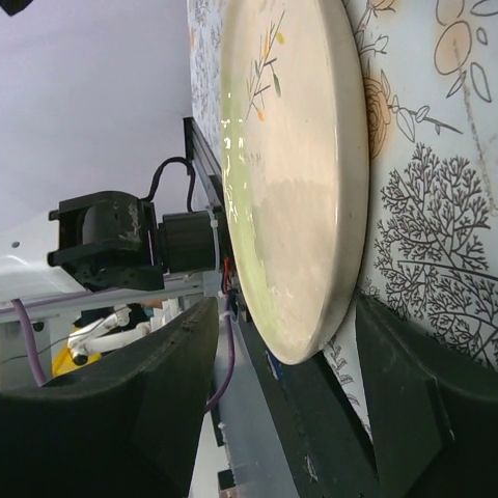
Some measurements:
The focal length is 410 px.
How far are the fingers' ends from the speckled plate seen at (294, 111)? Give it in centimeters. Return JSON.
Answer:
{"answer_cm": 8.7}
